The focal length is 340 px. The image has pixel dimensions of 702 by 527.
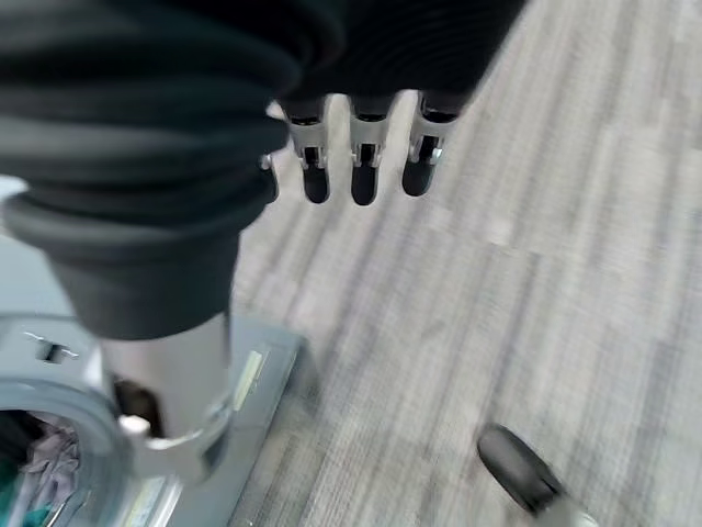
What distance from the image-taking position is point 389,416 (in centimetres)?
57.9

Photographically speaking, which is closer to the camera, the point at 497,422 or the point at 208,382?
the point at 208,382

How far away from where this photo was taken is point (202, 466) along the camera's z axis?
5.91 inches

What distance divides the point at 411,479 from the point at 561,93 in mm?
738

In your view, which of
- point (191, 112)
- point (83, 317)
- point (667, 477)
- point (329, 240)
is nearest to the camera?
point (191, 112)

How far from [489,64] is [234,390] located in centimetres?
47.6

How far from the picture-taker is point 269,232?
0.766 meters

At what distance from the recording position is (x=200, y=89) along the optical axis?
0.141ft

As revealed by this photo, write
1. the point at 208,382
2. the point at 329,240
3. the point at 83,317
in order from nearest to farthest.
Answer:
the point at 83,317, the point at 208,382, the point at 329,240

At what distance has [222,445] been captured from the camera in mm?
168

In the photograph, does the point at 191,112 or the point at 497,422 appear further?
the point at 497,422

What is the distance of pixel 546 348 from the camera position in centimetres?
54.6

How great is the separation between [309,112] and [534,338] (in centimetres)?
56.7

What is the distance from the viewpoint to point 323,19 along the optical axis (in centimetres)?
4.7

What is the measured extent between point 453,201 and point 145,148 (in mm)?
666

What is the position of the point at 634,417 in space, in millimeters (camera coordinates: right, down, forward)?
(428, 196, 491)

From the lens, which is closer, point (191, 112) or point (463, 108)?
point (191, 112)

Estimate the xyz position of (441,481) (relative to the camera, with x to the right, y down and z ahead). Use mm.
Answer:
(166, 311, 537)

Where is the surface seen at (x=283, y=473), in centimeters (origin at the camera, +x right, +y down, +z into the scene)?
(-8.8, 33.9, 60.7)

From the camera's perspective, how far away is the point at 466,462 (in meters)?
0.535

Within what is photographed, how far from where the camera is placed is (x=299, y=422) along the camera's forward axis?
62.0 centimetres

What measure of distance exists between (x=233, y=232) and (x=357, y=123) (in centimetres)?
10.3

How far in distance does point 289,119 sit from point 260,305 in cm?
61.9
